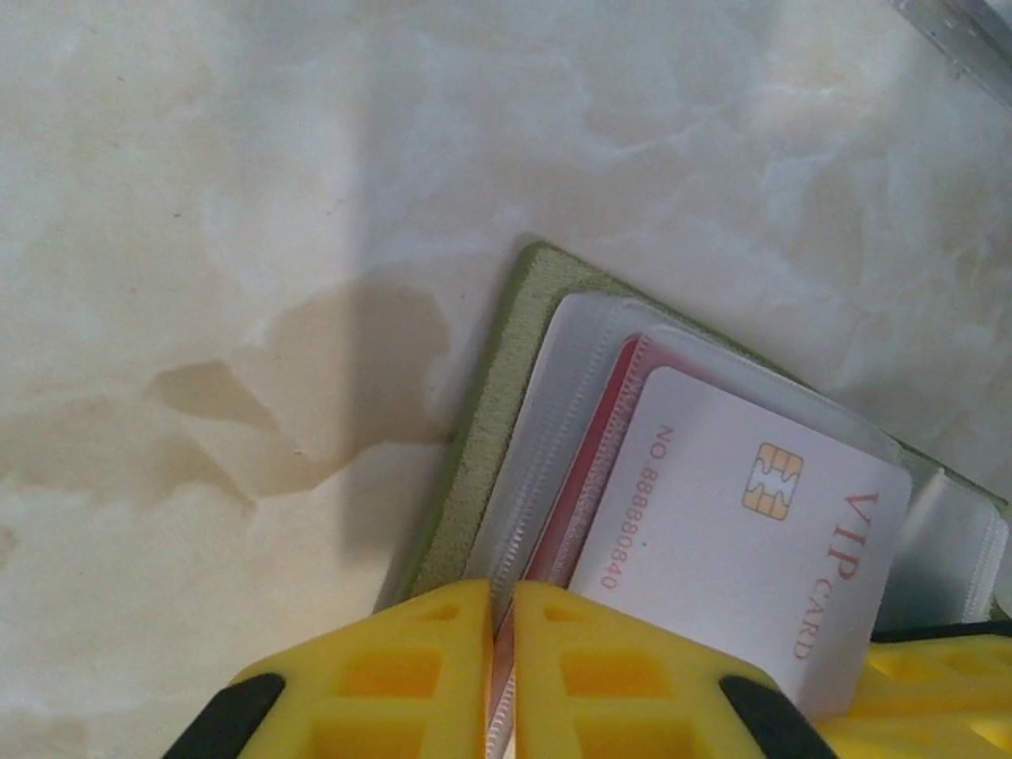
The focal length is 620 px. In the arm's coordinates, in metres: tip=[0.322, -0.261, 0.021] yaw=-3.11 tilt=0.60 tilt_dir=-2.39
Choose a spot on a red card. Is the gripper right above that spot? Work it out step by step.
Red card: pixel (598, 451)
Going straight down, the gripper lands at: (478, 593)
Error right in the image ≈ 0.016 m
Error up in the image ≈ 0.024 m
Image right, in the arm's axes = (cos(yaw), sin(yaw)) = (cos(-3.11), sin(-3.11)) = (-1.000, -0.032)
Image up, in the arm's axes = (-sin(yaw), cos(yaw)) = (0.032, -1.000)
Move = error right × image right + error up × image up = 0.016 × (-1.000, -0.032) + 0.024 × (0.032, -1.000) = (-0.015, -0.025) m
Goal = tip + move = (0.322, -0.261) + (-0.015, -0.025) = (0.307, -0.286) m
Length of the move = √((-0.015)² + (-0.025)²) = 0.029 m
Lined up (within 0.02 m)? 0.029 ≥ 0.02, so no
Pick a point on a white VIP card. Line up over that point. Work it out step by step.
White VIP card: pixel (743, 530)
Going straight down, the gripper lands at: (478, 593)
Error right in the image ≈ 0.040 m
Error up in the image ≈ 0.010 m
Image right, in the arm's axes = (cos(yaw), sin(yaw)) = (cos(-3.11), sin(-3.11)) = (-1.000, -0.032)
Image up, in the arm's axes = (-sin(yaw), cos(yaw)) = (0.032, -1.000)
Move = error right × image right + error up × image up = 0.040 × (-1.000, -0.032) + 0.010 × (0.032, -1.000) = (-0.040, -0.011) m
Goal = tip + move = (0.322, -0.261) + (-0.040, -0.011) = (0.282, -0.272) m
Length of the move = √((-0.040)² + (-0.011)²) = 0.041 m
Lined up before moving (within 0.02 m)? 0.041 ≥ 0.02, so no
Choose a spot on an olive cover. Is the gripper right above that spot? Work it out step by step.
Olive cover: pixel (483, 443)
Going straight down, the gripper lands at: (478, 593)
Error right in the image ≈ -0.001 m
Error up in the image ≈ 0.025 m
Image right, in the arm's axes = (cos(yaw), sin(yaw)) = (cos(-3.11), sin(-3.11)) = (-1.000, -0.032)
Image up, in the arm's axes = (-sin(yaw), cos(yaw)) = (0.032, -1.000)
Move = error right × image right + error up × image up = -0.001 × (-1.000, -0.032) + 0.025 × (0.032, -1.000) = (0.002, -0.025) m
Goal = tip + move = (0.322, -0.261) + (0.002, -0.025) = (0.324, -0.286) m
Length of the move = √(0.002² + (-0.025)²) = 0.025 m
Lined up (within 0.02 m)? 0.025 ≥ 0.02, so no
